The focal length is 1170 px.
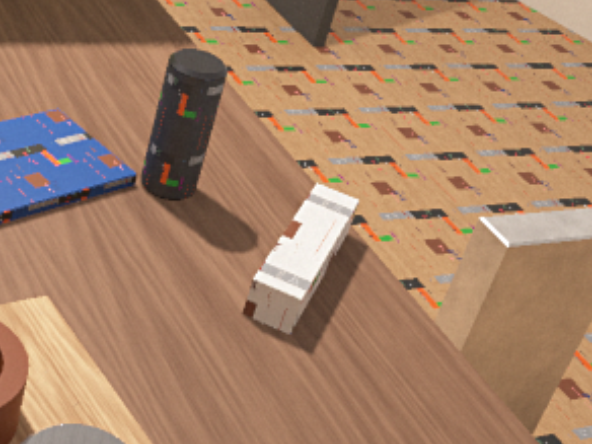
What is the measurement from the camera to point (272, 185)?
113.7 centimetres

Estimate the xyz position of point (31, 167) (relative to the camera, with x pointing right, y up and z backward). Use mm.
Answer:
(-236, 49, -1025)

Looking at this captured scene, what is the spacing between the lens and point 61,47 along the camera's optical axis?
1.26 meters

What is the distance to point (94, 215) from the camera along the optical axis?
1.01 metres

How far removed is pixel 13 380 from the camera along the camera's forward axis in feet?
2.46

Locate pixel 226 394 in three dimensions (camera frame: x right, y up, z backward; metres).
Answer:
(-0.052, -0.128, -0.871)

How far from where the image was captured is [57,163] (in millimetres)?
1043

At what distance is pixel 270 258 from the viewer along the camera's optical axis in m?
0.96

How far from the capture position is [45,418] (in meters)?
0.80

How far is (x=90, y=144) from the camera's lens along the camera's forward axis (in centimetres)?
108.4

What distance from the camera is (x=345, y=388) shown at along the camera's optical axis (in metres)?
0.92
